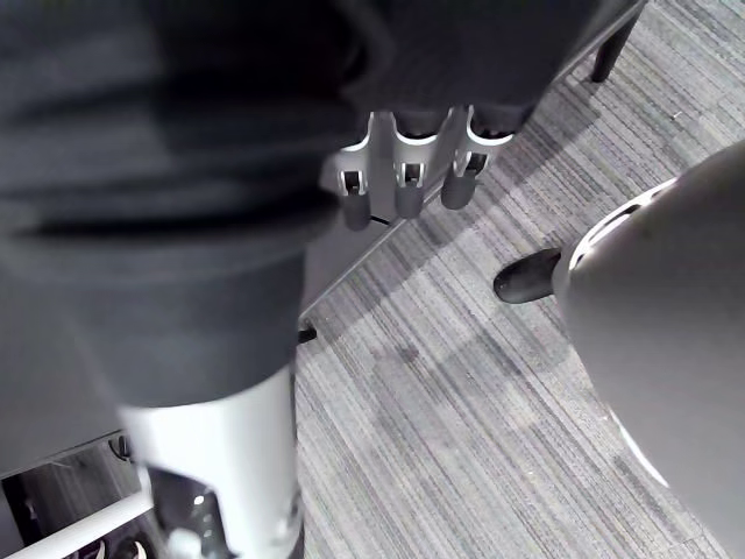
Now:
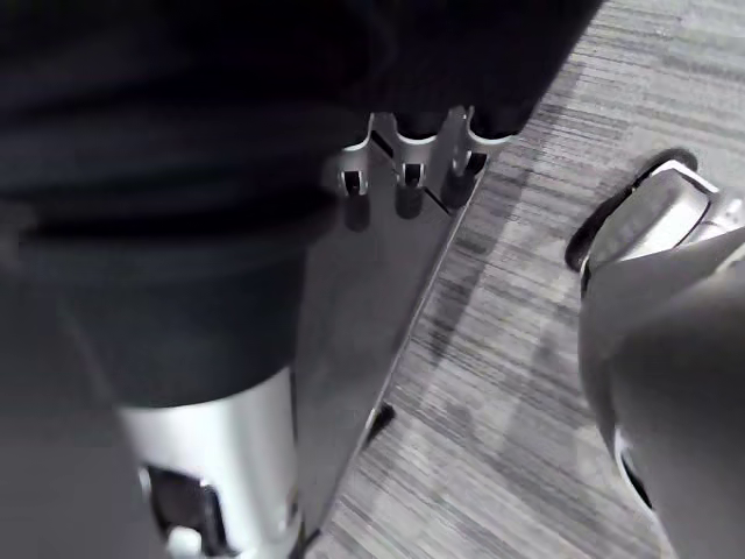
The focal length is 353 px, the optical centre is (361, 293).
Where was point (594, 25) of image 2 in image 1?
[629, 79]
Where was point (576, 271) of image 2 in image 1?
[498, 297]
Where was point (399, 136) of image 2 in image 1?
on the gripper
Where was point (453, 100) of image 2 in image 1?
on the gripper
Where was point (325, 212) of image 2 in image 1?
on the gripper
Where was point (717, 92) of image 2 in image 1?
hidden
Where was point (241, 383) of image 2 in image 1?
on the gripper
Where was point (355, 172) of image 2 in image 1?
on the gripper
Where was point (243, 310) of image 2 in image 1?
on the gripper
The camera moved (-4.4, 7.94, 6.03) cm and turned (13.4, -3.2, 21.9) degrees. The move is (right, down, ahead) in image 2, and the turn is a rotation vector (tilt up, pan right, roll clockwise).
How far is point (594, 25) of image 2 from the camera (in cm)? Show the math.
Match in image 1: (629, 79)
Lens distortion: small
Corrected for the turn = (629, 79) rotated by (-13.4, 3.2, -21.9) degrees = (546, 97)
Shift in y = 97 - 25 = 72 px
Pixels from centre = 97 - 293 = -196 px
Depth = (focal length * move down - pixels from centre * move ahead) / shift = (353 * 7.94 - (-196) * 6.03) / 72 = (2802.82 - (-1181.88)) / 72 = 3984.7 / 72 = 55.3 cm
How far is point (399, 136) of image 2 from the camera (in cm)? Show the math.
Match in image 1: it moves with the camera, so can't triangulate
Depth by eye ~ 12.6 cm
